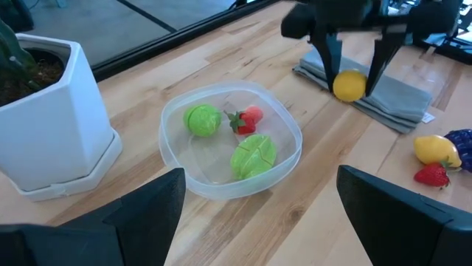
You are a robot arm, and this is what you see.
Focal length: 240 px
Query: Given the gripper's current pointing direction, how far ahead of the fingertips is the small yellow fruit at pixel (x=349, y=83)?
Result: 21.5 cm in the pointing direction.
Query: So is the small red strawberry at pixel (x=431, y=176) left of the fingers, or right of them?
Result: Right for the small red strawberry at pixel (x=431, y=176).
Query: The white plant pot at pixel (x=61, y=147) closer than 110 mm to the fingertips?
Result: No.
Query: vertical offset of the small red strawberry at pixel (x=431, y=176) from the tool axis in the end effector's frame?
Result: It's 10.3 cm down.
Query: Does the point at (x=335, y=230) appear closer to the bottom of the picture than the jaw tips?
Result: Yes.
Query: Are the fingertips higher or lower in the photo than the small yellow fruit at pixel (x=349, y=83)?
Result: In the photo, the fingertips appear lower than the small yellow fruit at pixel (x=349, y=83).
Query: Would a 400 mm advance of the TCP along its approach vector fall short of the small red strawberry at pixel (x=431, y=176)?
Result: No.
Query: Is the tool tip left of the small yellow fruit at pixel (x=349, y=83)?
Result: Yes.
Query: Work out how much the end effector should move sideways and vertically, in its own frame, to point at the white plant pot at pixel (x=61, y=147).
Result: The gripper should go 19.2 cm left and 3.9 cm down.
